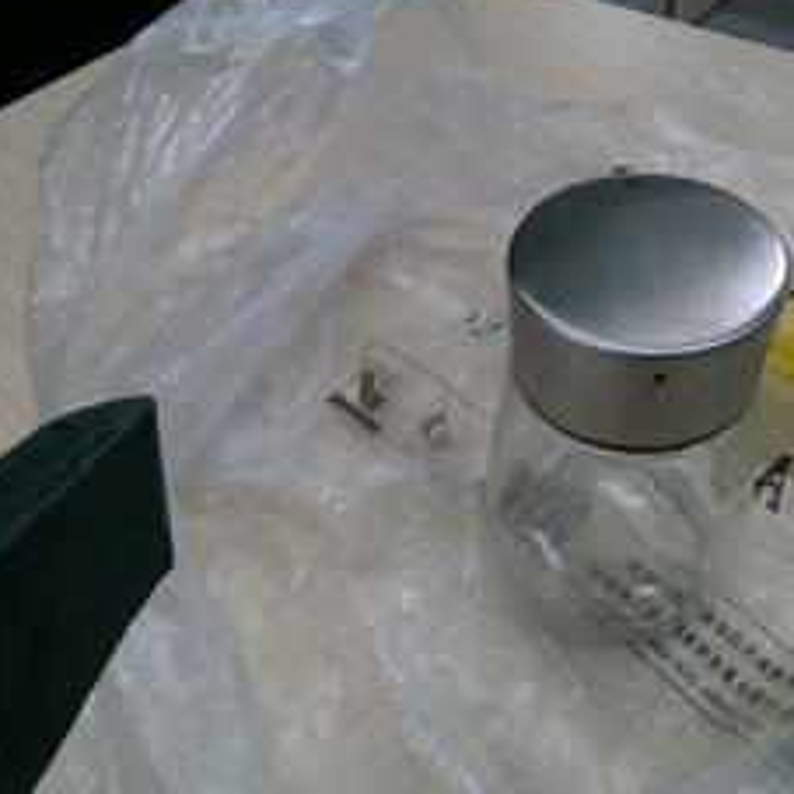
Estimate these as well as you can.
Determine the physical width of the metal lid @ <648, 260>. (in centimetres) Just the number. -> 4.6
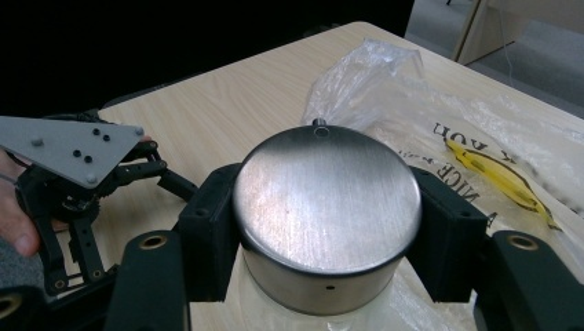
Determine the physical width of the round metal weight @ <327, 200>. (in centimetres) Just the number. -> 4.4
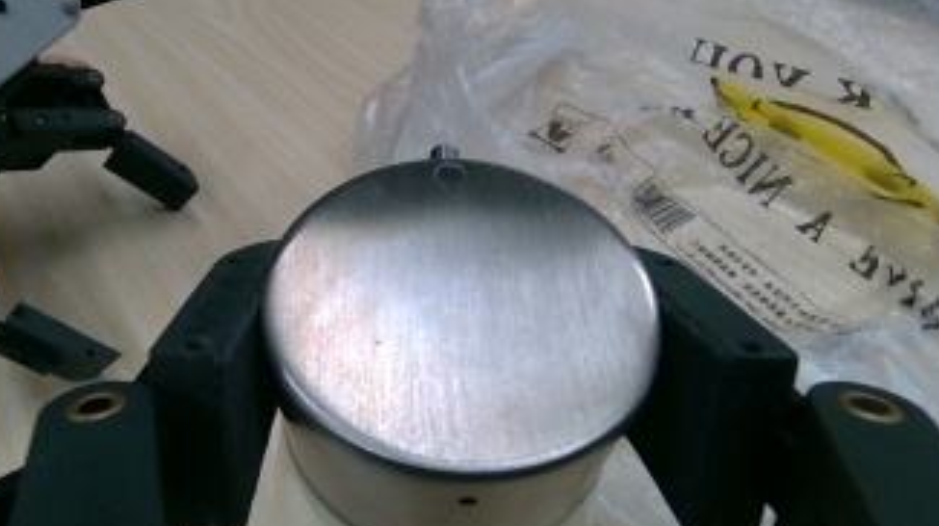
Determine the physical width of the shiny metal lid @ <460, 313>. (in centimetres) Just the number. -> 4.7
